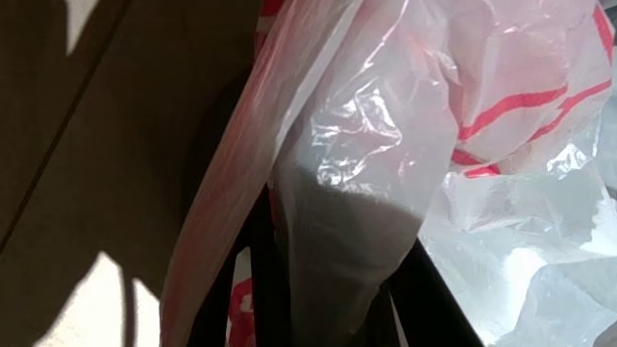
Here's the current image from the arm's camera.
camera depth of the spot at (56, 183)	0.347 meters
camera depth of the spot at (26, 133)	0.343 meters
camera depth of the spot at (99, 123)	0.358 meters
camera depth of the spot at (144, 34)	0.371 meters
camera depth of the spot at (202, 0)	0.386 meters
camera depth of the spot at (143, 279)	0.364 meters
